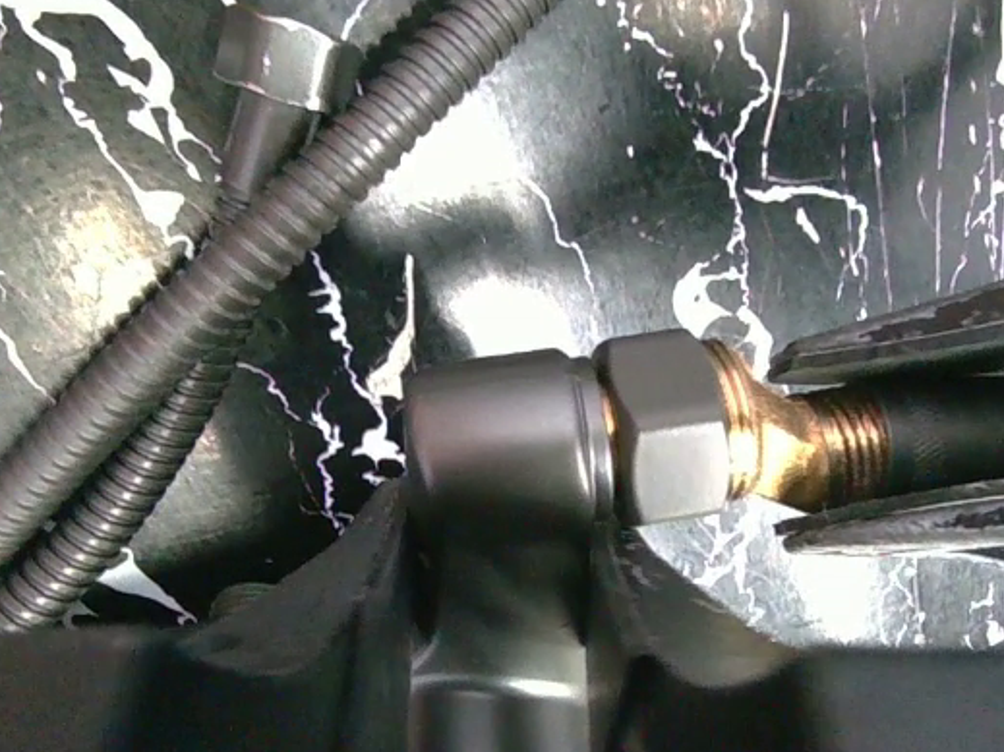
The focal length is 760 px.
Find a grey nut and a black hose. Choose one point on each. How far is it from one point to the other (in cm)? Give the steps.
Grey nut: at (656, 377), depth ≈ 10.6 cm
Black hose: at (192, 316), depth ≈ 13.3 cm
Gap across the image ≈ 7.8 cm
Depth gap = 13.3 - 10.6 = 2.7 cm
Distance = sqrt(gap across the image^2 + depth gap^2) = sqrt(7.8^2 + 2.7^2) = 8.3 cm
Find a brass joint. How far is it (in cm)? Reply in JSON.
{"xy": [803, 451], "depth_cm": 11.0}
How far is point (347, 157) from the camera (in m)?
0.13
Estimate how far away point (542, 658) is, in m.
0.13
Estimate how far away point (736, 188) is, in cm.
18.2
